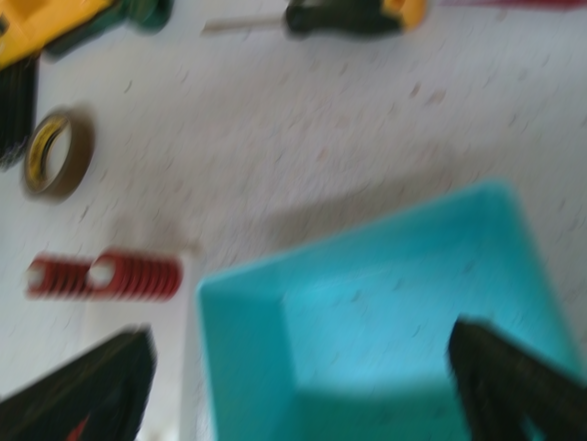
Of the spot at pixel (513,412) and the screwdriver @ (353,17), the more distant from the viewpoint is the screwdriver @ (353,17).
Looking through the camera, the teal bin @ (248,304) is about 7.9 inches away.
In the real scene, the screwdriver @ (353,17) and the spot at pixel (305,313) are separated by 7.4 inches, point to point.
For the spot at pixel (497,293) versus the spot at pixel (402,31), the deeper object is the spot at pixel (402,31).
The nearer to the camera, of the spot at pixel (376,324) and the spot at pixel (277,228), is the spot at pixel (376,324).
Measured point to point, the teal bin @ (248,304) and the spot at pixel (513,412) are 5.9 inches apart.
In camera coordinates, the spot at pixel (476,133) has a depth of 7.7 inches.
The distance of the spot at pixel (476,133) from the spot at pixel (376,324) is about 4.7 inches.
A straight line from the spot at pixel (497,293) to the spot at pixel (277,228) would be 5.3 inches long.
